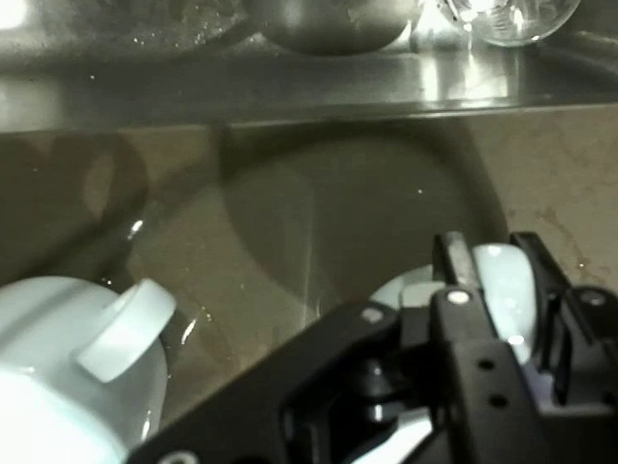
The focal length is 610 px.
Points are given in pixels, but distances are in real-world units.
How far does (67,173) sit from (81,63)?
18.9cm

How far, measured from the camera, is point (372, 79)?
37.3 cm

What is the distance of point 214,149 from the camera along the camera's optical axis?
22.7cm

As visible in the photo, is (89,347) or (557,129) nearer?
(89,347)

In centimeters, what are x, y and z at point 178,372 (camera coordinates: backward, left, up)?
(-26.3, 5.3, -5.8)

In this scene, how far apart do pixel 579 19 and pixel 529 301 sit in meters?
0.234

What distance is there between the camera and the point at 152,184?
0.232 meters

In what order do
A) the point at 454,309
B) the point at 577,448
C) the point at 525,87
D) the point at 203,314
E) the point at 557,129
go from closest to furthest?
the point at 577,448, the point at 454,309, the point at 557,129, the point at 203,314, the point at 525,87

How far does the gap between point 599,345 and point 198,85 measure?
32.3cm

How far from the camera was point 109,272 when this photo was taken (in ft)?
0.806

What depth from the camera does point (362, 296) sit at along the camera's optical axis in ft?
0.808

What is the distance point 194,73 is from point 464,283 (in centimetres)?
29.5

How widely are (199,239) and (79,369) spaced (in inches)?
2.60

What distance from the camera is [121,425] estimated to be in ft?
0.643

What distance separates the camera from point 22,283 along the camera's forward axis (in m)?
0.239

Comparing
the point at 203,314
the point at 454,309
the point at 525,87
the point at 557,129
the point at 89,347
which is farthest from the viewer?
the point at 525,87

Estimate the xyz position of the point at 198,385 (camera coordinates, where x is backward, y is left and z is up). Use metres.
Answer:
(-0.264, 0.045, -0.064)

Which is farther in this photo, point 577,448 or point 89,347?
point 89,347

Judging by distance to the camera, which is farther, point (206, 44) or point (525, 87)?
point (206, 44)

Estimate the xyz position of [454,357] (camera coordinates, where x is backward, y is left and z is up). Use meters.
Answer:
(-0.098, -0.024, -0.020)

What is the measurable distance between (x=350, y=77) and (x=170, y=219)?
183 mm

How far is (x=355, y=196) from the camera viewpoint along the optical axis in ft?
0.759

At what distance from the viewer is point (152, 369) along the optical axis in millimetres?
234
